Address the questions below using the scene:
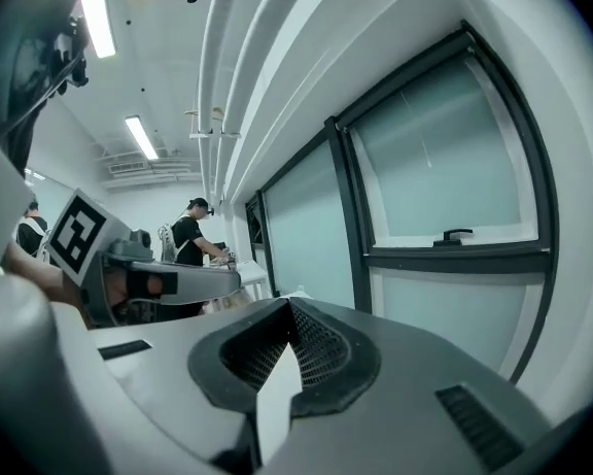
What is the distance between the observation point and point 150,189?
2.724 m

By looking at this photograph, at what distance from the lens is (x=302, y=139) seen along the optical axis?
41.11 inches

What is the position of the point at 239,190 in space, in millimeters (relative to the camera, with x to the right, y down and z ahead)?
(-862, -709, 2184)

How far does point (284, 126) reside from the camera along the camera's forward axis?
0.845m

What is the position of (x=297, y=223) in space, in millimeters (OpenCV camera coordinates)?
(6, -145, 1564)

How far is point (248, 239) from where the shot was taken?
3.030 m

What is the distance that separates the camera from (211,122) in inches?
35.01

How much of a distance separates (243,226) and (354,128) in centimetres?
266.8

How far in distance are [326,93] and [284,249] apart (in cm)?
160.5

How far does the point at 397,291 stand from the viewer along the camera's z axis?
30.00 inches

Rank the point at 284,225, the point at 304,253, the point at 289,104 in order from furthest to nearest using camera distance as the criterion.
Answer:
the point at 284,225, the point at 304,253, the point at 289,104

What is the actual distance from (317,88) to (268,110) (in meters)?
0.494

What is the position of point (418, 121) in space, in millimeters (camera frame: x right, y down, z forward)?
(545, -495, 474)

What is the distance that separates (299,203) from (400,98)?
1.131m

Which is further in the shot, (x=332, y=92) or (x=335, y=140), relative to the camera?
(x=335, y=140)

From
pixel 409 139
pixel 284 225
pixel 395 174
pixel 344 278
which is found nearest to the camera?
pixel 409 139

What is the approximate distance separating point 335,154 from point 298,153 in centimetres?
52.5

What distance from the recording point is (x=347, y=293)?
110.8 centimetres

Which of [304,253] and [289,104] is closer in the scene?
[289,104]

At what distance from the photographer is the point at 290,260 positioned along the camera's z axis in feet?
5.945

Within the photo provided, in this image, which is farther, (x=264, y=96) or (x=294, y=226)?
(x=294, y=226)

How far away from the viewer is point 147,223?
271.7 cm

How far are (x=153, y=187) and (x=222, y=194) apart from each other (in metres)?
1.898
